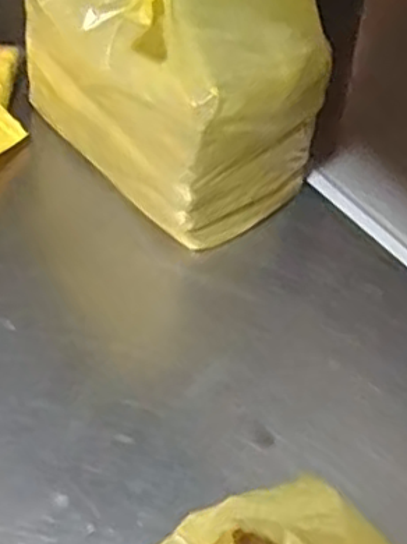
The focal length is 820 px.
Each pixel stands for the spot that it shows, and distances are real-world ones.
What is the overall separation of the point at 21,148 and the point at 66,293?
158 mm

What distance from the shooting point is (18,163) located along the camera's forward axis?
0.729 m

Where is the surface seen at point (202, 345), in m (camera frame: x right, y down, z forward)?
(-0.001, 0.059, 0.658)

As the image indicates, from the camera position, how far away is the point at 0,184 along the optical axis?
711mm

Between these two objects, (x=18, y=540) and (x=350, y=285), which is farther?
(x=350, y=285)

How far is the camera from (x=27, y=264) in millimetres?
673

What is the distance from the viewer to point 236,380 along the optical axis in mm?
640

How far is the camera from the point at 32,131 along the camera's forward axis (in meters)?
0.751

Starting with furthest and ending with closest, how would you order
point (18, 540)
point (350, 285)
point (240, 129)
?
point (350, 285), point (240, 129), point (18, 540)

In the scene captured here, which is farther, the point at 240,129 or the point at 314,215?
the point at 314,215

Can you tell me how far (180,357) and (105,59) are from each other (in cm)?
23.8

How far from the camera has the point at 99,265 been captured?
2.248 feet

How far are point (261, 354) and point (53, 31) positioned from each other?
308mm

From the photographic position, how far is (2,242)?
680 millimetres

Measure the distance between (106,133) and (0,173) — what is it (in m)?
0.127

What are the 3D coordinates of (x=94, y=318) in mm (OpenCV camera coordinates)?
(-88, 37, 657)

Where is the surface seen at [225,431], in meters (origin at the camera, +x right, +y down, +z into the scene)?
(0.016, 0.119, 0.616)

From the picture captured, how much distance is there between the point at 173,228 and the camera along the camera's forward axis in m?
0.673

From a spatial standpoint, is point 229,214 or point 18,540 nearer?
point 18,540

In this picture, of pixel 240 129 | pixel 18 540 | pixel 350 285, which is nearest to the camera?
pixel 18 540

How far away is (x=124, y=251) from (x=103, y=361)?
0.105 meters

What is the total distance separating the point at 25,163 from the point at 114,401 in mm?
242

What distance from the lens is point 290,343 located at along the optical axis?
654mm
